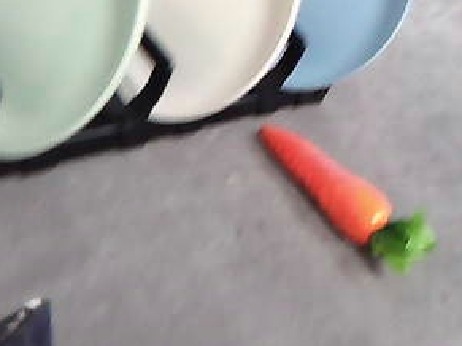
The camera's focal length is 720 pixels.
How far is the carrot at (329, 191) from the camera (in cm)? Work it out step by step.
Actual span ≈ 15.9 cm
Endpoints: (268, 151), (425, 253)
Span in pixels = √((425 − 268)² + (253 − 151)²) = 187 px
Depth = focal length × actual span / span in pixels = 720 × 15.9 / 187 = 61.2 cm
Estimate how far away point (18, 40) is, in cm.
48.9
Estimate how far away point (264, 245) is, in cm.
54.4
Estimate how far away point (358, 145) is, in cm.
68.9
